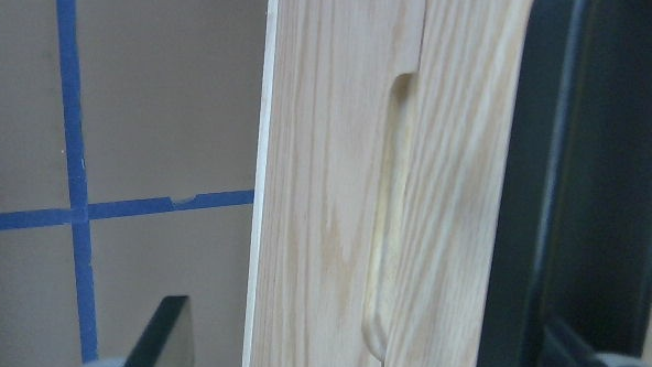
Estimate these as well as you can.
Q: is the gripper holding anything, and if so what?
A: nothing that i can see
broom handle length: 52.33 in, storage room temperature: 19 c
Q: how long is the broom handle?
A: the broom handle is 52.33 inches long.
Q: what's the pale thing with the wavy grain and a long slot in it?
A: a piece of wood
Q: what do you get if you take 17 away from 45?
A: 45 minus 17 is 28.
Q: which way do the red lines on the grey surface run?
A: they're blue, not red, and they cross each other
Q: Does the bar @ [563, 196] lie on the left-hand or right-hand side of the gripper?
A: right
